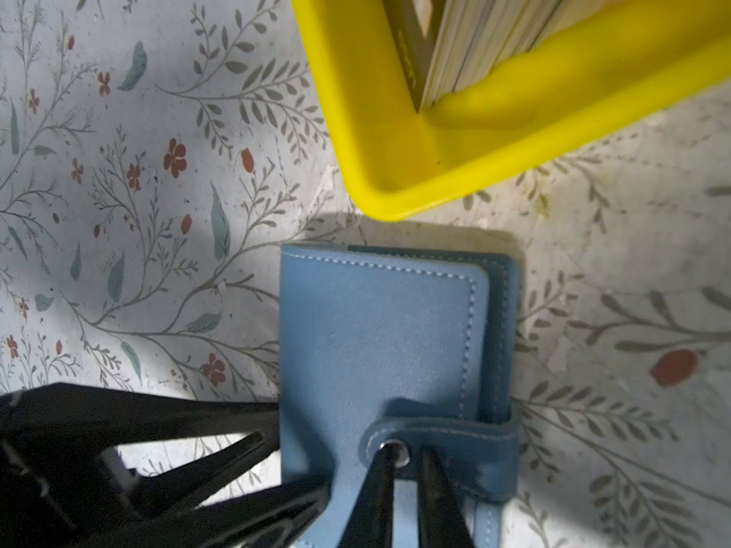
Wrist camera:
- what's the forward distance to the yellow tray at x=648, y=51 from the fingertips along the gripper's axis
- Something like 1.1in.
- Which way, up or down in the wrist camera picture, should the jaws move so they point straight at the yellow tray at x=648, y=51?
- Head up to aim at the yellow tray at x=648, y=51.
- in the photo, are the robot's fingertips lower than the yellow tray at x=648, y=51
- Yes.
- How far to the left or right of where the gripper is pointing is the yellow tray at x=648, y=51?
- 2.2in to the right, more or less.
